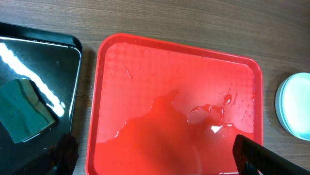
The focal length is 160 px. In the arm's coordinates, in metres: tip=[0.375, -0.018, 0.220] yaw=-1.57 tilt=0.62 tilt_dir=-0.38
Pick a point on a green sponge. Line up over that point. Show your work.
Green sponge: pixel (21, 109)
Spot straight below the gripper: (125, 117)
Offset right in the picture ≈ -0.163 m
Offset up in the picture ≈ 0.015 m
Picture right, in the arm's axes = (cos(yaw), sin(yaw)) = (cos(-1.57), sin(-1.57)) = (0.001, -1.000)
Picture up, in the arm's axes = (-sin(yaw), cos(yaw)) = (1.000, 0.001)
Move = offset right × picture right + offset up × picture up = -0.163 × (0.001, -1.000) + 0.015 × (1.000, 0.001) = (0.015, 0.163) m
New position = tip + move = (0.375, -0.018) + (0.015, 0.163) = (0.390, 0.145) m
Length of the move = √(0.015² + 0.163²) = 0.164 m
Lined up before moving (within 0.02 m)? 0.164 ≥ 0.02, so no
